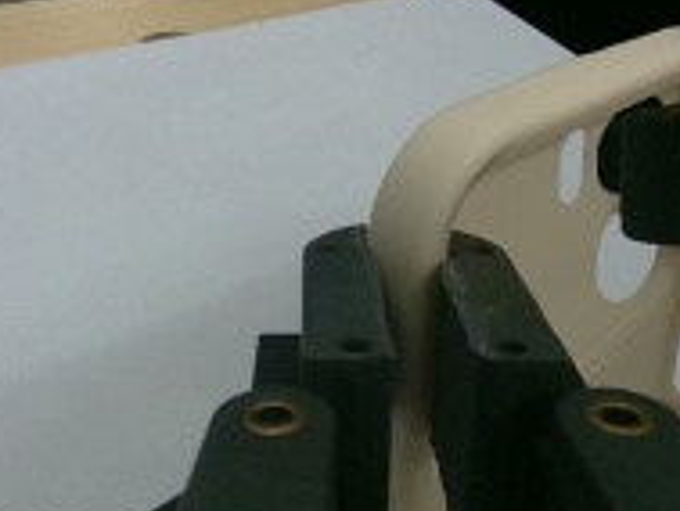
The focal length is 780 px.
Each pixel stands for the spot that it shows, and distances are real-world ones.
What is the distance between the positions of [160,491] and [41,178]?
16.2 cm

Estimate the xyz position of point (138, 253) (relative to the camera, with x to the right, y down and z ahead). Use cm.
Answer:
(-8.4, -0.1, 32.5)

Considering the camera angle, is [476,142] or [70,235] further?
[70,235]

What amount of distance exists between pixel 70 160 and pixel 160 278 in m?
0.083

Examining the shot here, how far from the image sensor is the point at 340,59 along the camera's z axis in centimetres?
47.6

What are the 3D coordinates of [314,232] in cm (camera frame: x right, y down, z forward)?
(-1.2, -1.1, 35.9)

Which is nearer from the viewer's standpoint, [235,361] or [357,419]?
[357,419]

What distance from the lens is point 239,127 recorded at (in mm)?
404

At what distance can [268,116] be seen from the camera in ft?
1.367

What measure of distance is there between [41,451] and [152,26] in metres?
0.322

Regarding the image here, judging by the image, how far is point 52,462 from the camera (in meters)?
0.251

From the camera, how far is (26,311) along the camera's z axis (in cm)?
29.1

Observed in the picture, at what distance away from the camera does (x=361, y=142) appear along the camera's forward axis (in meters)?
0.419

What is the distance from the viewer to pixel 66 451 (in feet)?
0.838

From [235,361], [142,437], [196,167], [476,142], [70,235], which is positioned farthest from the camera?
[196,167]

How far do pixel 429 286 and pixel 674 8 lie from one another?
1046mm

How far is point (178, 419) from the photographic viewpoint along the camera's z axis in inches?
10.79
